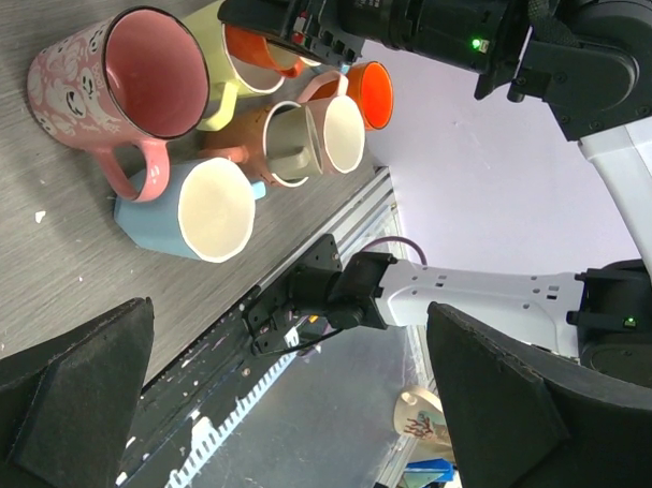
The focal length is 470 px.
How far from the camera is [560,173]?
0.69 meters

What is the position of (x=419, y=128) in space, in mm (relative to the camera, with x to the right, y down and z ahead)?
(148, -186, 757)

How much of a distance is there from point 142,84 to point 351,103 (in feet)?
0.76

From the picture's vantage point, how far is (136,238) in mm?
390

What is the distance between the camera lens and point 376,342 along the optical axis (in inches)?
32.78

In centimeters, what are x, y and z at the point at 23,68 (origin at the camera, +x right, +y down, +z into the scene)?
(-23.3, -13.5, 34.0)

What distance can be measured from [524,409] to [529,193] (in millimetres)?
707

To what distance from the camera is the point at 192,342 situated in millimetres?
497

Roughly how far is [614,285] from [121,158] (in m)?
0.44

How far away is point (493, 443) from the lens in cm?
10.0

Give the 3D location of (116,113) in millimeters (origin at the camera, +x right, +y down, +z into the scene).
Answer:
(-135, -84, 289)

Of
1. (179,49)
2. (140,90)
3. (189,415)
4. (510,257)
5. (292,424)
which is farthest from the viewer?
(510,257)

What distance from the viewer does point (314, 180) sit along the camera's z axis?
2.151ft

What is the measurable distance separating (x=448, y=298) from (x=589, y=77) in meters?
0.27

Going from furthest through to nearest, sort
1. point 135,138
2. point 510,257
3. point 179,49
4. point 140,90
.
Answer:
point 510,257
point 140,90
point 179,49
point 135,138

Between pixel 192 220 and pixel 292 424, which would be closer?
pixel 192 220

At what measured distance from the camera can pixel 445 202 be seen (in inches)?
31.93

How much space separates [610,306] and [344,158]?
0.941 feet

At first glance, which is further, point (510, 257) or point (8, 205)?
point (510, 257)

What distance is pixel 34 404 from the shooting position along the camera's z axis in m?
0.08

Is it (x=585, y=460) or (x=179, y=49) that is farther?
(x=179, y=49)

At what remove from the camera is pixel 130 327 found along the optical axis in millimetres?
123

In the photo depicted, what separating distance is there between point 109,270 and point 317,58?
25.7cm
